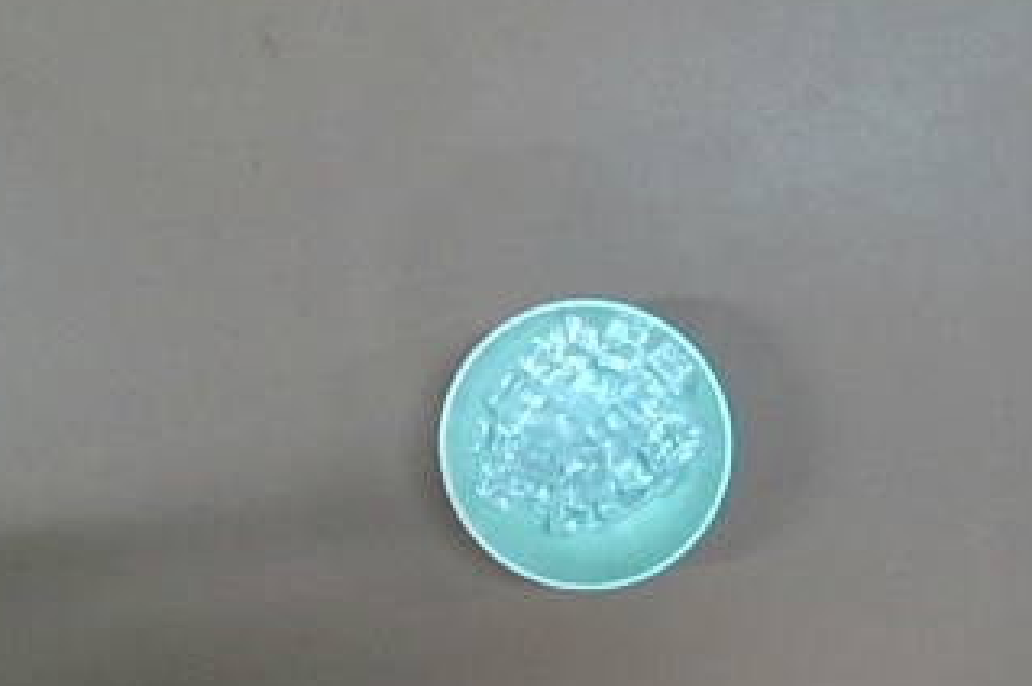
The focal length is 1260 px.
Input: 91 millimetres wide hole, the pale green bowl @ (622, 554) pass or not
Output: No.
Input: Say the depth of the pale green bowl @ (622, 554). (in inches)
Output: Close to 23.5 inches.
